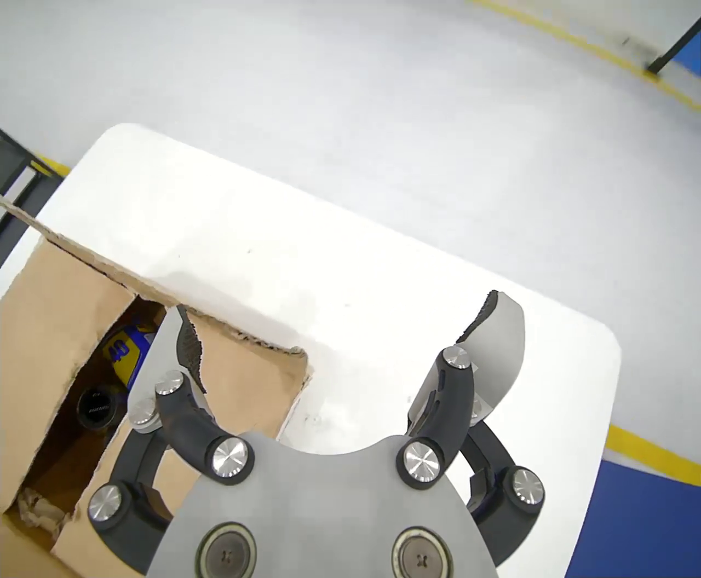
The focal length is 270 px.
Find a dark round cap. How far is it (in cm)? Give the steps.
Position in the image: (97, 409)
Edges: (101, 384), (101, 431)
Size in pixels = 431 − 384 = 47 px
True size ≈ 5.2 cm
Depth = focal length × true size / size in pixels = 270 × 5.2 / 47 = 29.9 cm
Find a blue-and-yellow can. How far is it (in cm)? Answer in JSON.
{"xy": [122, 351], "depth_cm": 32.1}
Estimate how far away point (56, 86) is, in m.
1.42
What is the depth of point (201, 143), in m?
1.30
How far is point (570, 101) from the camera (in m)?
1.39
